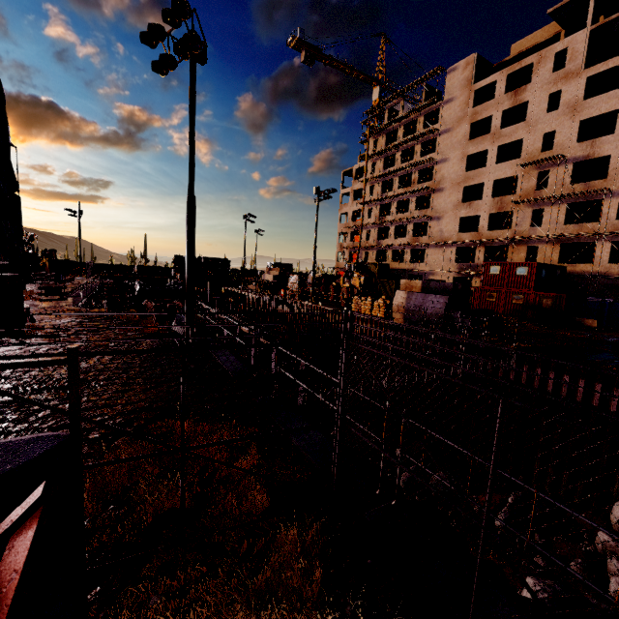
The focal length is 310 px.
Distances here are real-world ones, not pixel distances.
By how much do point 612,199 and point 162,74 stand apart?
38.0 m

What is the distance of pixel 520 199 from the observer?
34031 mm

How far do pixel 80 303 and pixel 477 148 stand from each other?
46.7m

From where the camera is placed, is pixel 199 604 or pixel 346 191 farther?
pixel 346 191

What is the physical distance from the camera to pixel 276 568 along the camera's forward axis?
3346 millimetres

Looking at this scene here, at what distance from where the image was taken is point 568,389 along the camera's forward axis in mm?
12555

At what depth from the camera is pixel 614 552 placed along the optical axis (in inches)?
373

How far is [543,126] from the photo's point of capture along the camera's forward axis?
33.7 m

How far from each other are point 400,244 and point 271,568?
4968 centimetres

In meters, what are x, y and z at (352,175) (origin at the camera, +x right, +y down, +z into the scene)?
(9.21, -28.67, 66.25)

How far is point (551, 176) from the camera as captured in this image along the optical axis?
33.0 m

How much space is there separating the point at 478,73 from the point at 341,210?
30457 mm

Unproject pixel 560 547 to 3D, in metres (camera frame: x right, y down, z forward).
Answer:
(8.37, 7.95, 10.32)

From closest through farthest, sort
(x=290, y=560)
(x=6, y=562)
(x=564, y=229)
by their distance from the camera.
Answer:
(x=6, y=562) < (x=290, y=560) < (x=564, y=229)

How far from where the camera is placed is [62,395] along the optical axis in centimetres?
720

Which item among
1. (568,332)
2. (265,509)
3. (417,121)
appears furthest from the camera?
(417,121)

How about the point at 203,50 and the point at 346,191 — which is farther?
the point at 346,191

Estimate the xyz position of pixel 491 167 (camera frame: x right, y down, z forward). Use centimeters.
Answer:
(2261, -1757, 3838)

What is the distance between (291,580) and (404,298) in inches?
755

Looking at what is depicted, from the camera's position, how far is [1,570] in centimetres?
78

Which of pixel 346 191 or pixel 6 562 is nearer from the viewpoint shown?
pixel 6 562

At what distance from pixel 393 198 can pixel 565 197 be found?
81.2 feet

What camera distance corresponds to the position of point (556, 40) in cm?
3688
